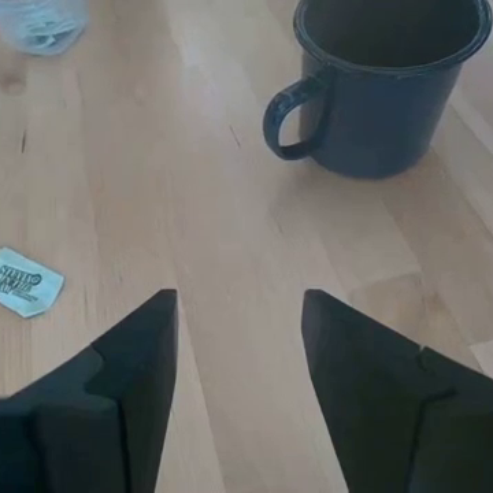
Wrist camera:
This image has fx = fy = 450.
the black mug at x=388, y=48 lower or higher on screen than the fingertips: Higher.
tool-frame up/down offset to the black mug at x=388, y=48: Up 7.6 cm.
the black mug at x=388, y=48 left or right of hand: Right.
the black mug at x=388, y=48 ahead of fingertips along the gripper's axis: 22.8 cm.
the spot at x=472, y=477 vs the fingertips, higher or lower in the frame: Lower.
